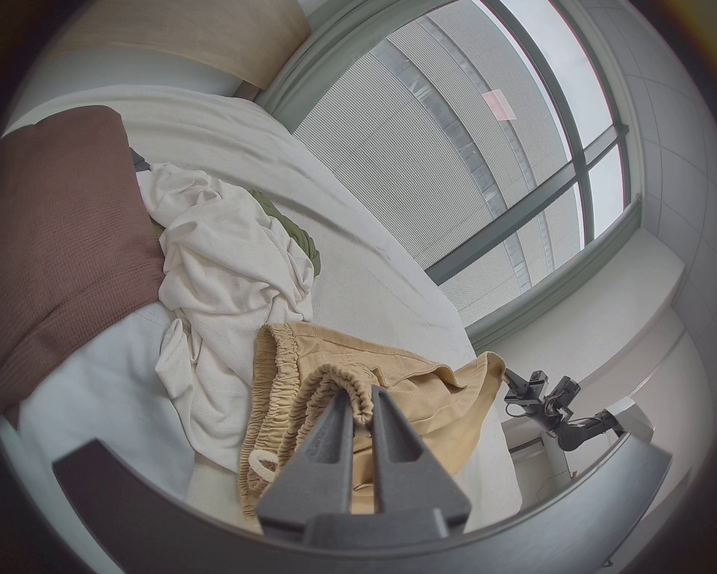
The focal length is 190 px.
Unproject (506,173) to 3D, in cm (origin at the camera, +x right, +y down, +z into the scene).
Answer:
(100.2, -75.8, 96.6)

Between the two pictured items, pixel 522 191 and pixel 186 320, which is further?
pixel 522 191

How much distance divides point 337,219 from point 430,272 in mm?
1127

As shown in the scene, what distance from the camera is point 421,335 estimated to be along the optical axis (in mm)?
521

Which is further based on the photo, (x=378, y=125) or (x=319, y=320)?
(x=378, y=125)

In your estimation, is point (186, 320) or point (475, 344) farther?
point (475, 344)

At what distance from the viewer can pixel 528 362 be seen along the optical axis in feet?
4.341

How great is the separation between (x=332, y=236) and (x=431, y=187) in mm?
954

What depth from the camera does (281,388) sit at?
12.3cm

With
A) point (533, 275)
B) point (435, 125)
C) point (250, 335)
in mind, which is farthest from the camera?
point (533, 275)

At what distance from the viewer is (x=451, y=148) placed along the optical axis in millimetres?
911

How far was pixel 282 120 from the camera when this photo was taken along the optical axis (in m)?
0.740

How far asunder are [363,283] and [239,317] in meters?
0.307

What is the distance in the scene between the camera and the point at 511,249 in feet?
4.010

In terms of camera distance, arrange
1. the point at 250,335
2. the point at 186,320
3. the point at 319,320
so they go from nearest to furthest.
the point at 186,320
the point at 250,335
the point at 319,320

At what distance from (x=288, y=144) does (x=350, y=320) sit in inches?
29.54

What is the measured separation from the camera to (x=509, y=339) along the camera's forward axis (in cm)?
155.4

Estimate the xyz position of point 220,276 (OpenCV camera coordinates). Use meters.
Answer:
(-0.109, -0.009, 0.134)

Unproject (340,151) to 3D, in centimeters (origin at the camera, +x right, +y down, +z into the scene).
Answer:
(-9.3, -75.6, 93.6)

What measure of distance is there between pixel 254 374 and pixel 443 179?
4.301 feet

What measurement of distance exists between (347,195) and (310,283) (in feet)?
2.368

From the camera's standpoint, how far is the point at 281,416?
4.25 inches

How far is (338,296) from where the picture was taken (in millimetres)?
326
